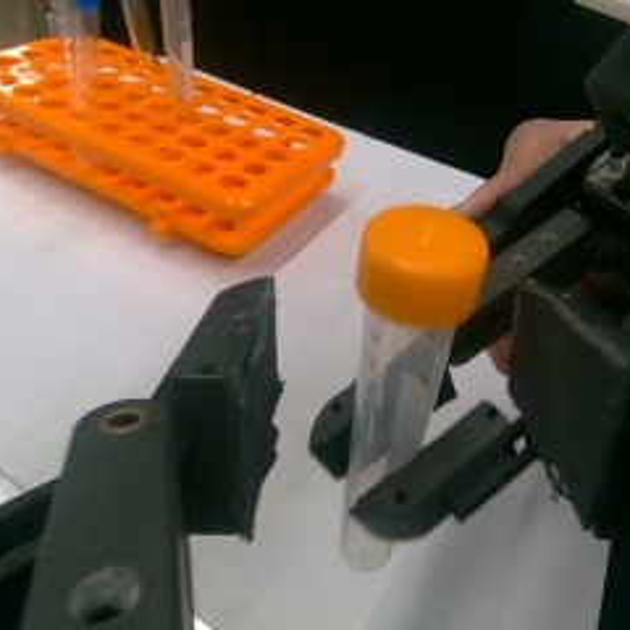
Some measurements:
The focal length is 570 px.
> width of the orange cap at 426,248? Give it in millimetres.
20 mm
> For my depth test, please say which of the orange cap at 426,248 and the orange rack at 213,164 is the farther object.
the orange rack
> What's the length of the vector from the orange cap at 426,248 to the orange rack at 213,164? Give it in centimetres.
26.2 cm
